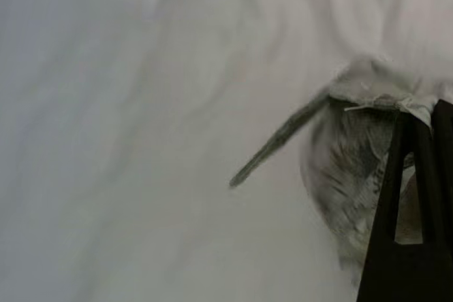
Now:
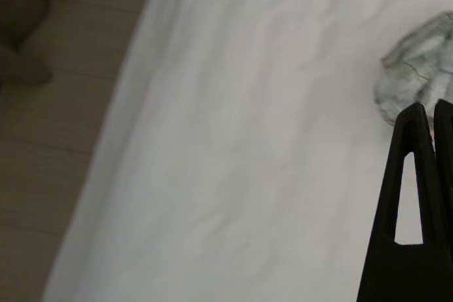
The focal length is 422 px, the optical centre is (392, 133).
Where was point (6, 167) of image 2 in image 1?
out of view
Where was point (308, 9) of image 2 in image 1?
[93, 90]
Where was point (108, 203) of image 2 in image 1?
out of view
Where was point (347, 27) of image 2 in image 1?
[160, 119]
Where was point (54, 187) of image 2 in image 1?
out of view
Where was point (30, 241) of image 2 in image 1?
out of view
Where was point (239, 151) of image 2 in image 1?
out of view
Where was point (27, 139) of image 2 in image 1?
out of view
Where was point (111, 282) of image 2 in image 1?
out of view
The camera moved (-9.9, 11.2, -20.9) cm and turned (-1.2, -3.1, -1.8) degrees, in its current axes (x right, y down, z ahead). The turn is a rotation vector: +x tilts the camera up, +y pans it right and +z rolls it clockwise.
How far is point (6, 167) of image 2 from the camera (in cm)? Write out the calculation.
Same point in image 1: out of view, so can't triangulate
Depth by eye ≈ 105.7 cm
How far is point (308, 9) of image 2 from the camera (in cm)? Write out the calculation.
Same point in image 1: (93, 90)
Lens distortion: small
With the camera's turn undone = (93, 90) rotated by (1.2, 3.1, 1.8) degrees = (127, 74)
Shift in x = 127 − 308 = -181 px
Pixels from centre = 127 − 392 = -265 px
Depth = (focal length × move right − pixels from centre × move ahead) / shift = (422 × (-9.9) − (-265) × (-20.9)) / (-181) = (-4177.8 − 5538.5) / (-181) = -9716.3 / (-181) = 53.7 cm
